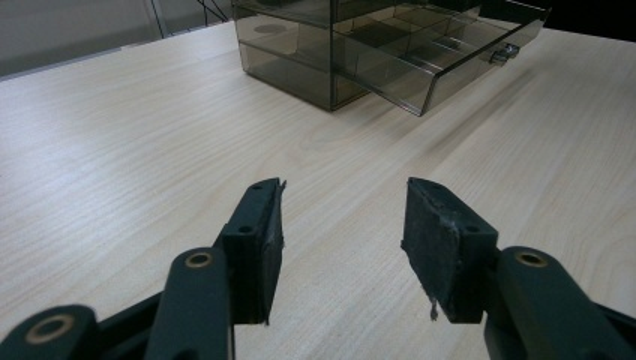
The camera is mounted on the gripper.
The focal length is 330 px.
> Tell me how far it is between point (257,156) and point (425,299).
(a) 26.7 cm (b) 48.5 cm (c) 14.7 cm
(c)
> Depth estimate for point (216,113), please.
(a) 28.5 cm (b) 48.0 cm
(a)
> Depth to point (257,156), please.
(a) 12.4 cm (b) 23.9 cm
(b)
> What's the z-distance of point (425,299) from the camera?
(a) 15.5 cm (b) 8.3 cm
(a)
